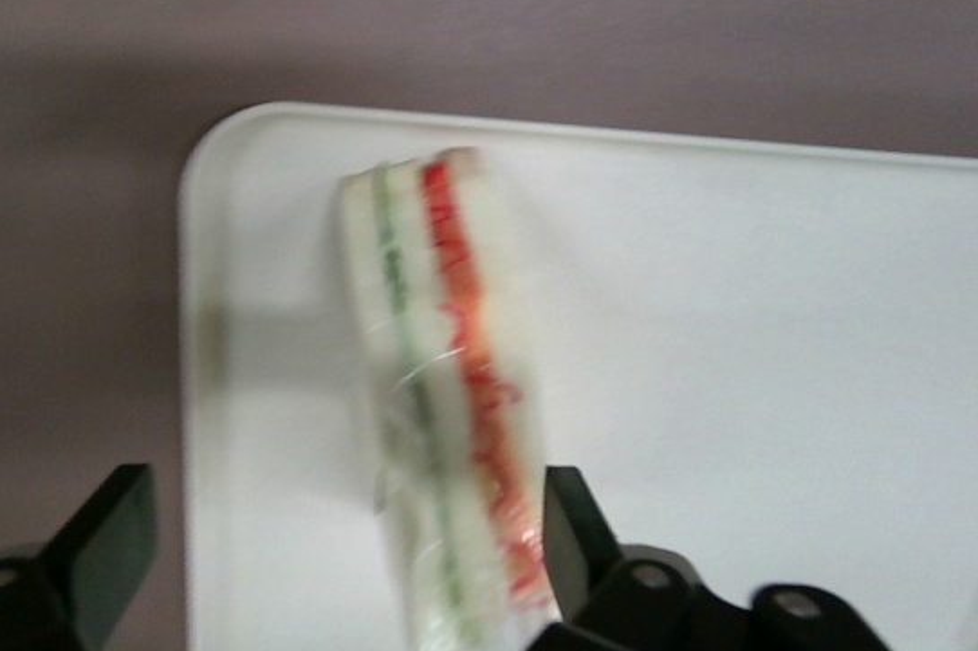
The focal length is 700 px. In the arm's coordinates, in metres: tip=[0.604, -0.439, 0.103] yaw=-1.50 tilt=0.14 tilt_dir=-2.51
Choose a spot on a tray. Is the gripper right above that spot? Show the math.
Tray: pixel (764, 356)
Going straight down, the gripper lands at: (353, 373)
Error right in the picture ≈ 0.166 m
Error up in the picture ≈ -0.023 m, after correcting for the viewing angle (in raw pixels, the point is above the landing spot)
Picture right, in the arm's axes = (cos(yaw), sin(yaw)) = (cos(-1.50), sin(-1.50)) = (0.071, -0.997)
Picture up, in the arm's axes = (-sin(yaw), cos(yaw)) = (0.997, 0.071)
Move = error right * picture right + error up * picture up = 0.166 * (0.071, -0.997) + (-0.023) * (0.997, 0.071) = (-0.011, -0.167) m
New position = tip + move = (0.604, -0.439) + (-0.011, -0.167) = (0.593, -0.606) m
Distance to move = sqrt((-0.011)^2 + (-0.167)^2) = 0.167 m
Lined up (within 0.02 m)? 0.167 >= 0.02, so no
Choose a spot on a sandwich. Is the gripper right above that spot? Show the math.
Sandwich: pixel (448, 419)
Going straight down, the gripper lands at: (353, 373)
Error right in the picture ≈ 0.028 m
Error up in the picture ≈ -0.008 m
Picture right, in the arm's axes = (cos(yaw), sin(yaw)) = (cos(-1.50), sin(-1.50)) = (0.071, -0.997)
Picture up, in the arm's axes = (-sin(yaw), cos(yaw)) = (0.997, 0.071)
Move = error right * picture right + error up * picture up = 0.028 * (0.071, -0.997) + (-0.008) * (0.997, 0.071) = (-0.006, -0.028) m
New position = tip + move = (0.604, -0.439) + (-0.006, -0.028) = (0.598, -0.467) m
Distance to move = sqrt((-0.006)^2 + (-0.028)^2) = 0.029 m
Lined up (within 0.02 m)? 0.029 >= 0.02, so no
